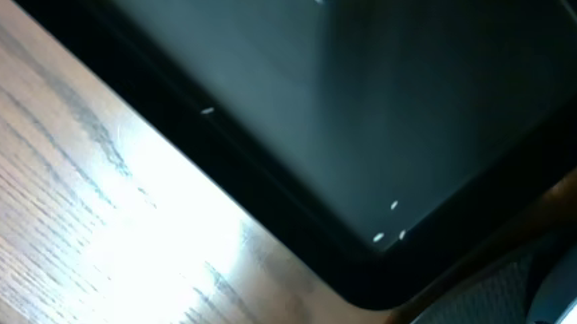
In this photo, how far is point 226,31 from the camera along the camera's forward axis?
0.226 m

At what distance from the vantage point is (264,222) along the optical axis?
219 millimetres

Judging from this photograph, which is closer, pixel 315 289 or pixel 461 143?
pixel 461 143

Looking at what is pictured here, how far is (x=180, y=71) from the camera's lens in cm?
23.2

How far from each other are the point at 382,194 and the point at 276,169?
0.061m

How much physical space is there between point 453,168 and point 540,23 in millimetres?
84

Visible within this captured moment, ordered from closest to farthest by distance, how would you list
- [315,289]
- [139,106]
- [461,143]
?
[139,106] < [461,143] < [315,289]

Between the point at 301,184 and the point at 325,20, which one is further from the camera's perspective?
the point at 301,184

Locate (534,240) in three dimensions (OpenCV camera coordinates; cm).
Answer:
(14.3, 4.5, 24.1)

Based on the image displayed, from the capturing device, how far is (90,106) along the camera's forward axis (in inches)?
9.41

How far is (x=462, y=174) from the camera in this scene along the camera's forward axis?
0.780ft

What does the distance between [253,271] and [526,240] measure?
0.162m

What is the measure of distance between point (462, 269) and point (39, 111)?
0.832 feet

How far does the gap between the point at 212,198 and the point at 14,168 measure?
112mm

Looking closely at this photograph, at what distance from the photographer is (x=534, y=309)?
226mm

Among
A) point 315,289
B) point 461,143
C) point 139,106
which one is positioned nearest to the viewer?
point 139,106

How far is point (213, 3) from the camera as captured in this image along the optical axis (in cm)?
22.3

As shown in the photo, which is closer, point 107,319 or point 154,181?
point 154,181

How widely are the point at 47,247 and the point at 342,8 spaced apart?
0.215m

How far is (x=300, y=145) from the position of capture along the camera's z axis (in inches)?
9.39

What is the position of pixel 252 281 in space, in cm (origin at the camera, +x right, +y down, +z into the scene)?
(-2.2, 7.2, 26.0)

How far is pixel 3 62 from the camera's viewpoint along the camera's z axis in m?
0.236

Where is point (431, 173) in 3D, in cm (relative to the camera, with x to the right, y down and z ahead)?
(8.0, 0.6, 23.9)
